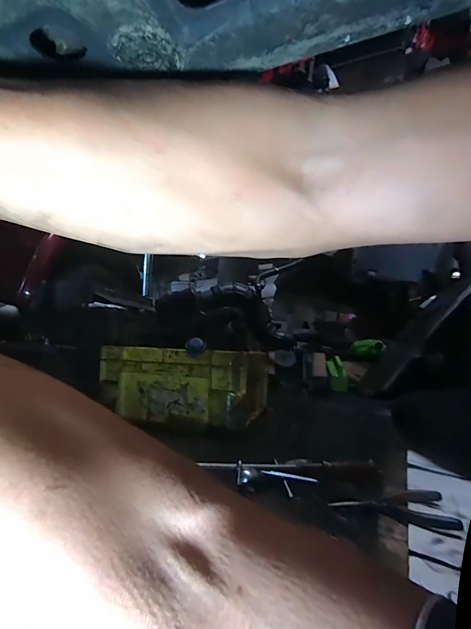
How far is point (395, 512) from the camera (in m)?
0.459
